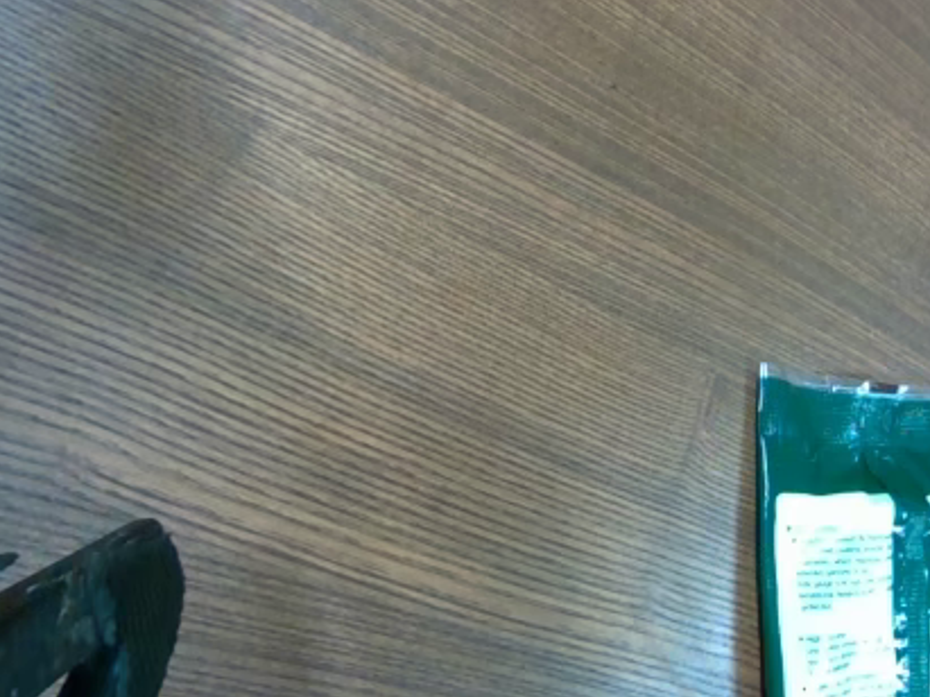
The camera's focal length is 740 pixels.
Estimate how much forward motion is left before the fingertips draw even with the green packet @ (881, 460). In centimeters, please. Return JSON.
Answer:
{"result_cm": 15.4}
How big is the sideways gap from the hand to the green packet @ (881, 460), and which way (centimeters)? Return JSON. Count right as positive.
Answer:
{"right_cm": 12.2}
